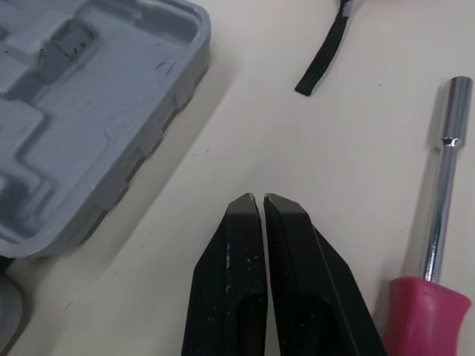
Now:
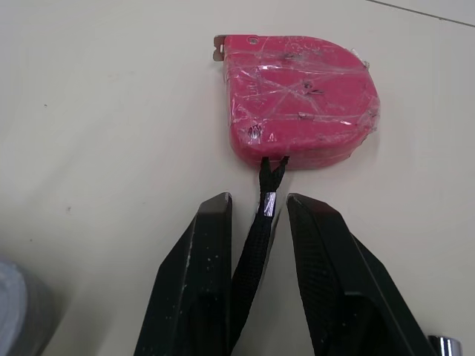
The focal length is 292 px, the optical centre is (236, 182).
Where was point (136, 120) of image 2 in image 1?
out of view
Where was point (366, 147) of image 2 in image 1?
out of view
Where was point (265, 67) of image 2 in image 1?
out of view
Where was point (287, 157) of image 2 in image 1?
out of view
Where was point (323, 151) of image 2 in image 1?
out of view
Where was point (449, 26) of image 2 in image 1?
out of view
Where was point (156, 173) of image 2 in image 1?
out of view
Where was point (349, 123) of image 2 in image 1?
out of view
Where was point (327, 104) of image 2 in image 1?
out of view
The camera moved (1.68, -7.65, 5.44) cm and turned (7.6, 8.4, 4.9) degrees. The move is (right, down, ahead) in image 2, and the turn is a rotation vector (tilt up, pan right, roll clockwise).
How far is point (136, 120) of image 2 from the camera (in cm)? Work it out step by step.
Match in image 1: out of view, so can't triangulate
Estimated depth ≈ 12.0 cm
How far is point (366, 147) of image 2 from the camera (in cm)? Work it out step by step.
Match in image 1: out of view, so can't triangulate
Estimated depth ≈ 11.8 cm
